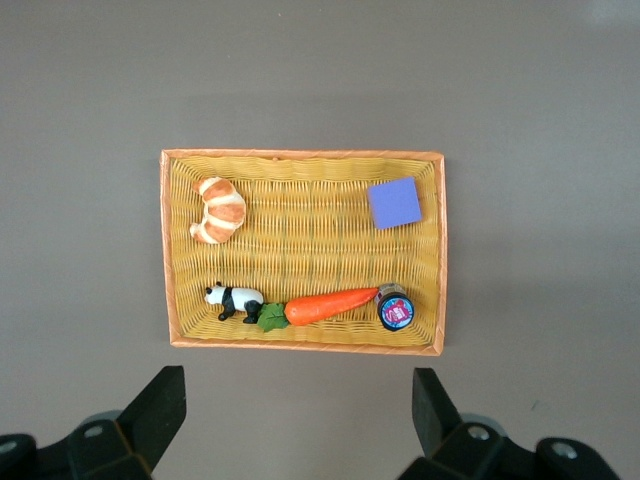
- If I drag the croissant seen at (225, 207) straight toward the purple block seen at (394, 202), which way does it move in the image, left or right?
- Right
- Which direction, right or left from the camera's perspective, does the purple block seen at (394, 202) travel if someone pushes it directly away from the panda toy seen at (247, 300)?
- Right
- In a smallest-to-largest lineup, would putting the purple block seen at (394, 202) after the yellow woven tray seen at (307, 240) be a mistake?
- Yes
